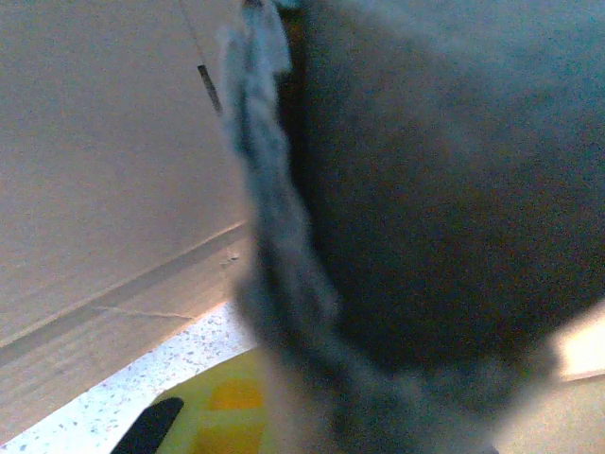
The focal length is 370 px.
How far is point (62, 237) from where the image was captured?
0.680ft

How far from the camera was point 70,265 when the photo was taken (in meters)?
0.209

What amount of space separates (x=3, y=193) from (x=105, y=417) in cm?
14.0

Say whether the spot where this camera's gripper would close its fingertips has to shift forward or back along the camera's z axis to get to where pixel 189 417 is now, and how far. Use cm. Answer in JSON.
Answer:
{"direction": "back", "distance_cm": 3.5}

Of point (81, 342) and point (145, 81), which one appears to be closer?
point (81, 342)

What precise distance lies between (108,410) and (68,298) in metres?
0.072

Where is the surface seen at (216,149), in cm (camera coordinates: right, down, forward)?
(-6.0, -5.3, 25.4)

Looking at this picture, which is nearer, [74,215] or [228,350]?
[74,215]

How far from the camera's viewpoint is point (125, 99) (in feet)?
0.754

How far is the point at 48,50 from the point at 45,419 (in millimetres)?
209

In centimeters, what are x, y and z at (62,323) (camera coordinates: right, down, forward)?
(-13.6, 5.5, 20.7)

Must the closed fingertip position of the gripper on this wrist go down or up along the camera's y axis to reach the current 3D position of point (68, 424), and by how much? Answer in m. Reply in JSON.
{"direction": "down", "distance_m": 0.078}

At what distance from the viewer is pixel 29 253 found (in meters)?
0.199

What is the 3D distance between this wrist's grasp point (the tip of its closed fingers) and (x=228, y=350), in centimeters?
18.3

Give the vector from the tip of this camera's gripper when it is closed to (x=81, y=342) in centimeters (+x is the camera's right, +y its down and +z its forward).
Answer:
(-13.0, 3.3, 11.9)

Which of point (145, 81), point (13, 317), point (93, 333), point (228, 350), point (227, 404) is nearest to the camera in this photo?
point (227, 404)

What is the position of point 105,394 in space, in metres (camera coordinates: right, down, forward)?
(-0.118, 0.101, 0.218)

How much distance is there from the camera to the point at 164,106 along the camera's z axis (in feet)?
0.780

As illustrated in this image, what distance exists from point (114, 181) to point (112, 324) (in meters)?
0.087

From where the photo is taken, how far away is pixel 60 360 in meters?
0.206

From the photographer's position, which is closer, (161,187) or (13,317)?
(13,317)

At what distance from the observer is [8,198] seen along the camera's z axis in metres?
0.197

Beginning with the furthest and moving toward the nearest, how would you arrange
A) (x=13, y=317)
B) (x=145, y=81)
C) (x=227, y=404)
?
(x=145, y=81), (x=13, y=317), (x=227, y=404)

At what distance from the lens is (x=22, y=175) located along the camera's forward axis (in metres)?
0.201

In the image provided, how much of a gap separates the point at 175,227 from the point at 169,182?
1.17 inches

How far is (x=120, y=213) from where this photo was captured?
0.730 feet

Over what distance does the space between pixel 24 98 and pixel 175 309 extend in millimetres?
150
